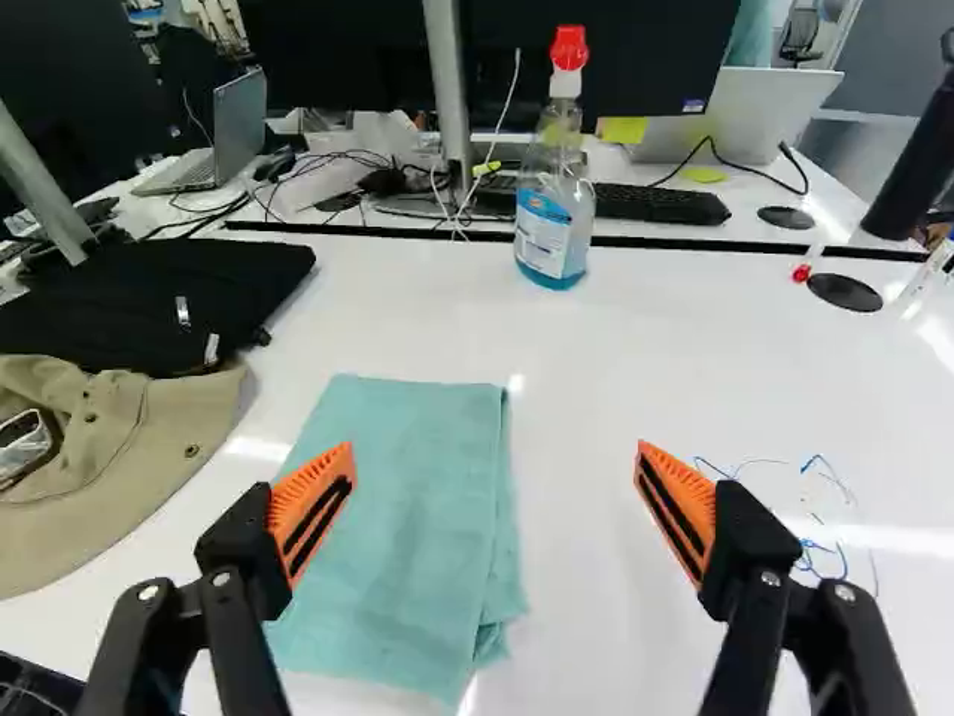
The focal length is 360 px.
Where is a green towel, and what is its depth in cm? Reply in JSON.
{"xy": [409, 589], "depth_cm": 22.7}
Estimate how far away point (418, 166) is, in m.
0.711
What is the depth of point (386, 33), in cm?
53.2
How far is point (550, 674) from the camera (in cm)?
20.8
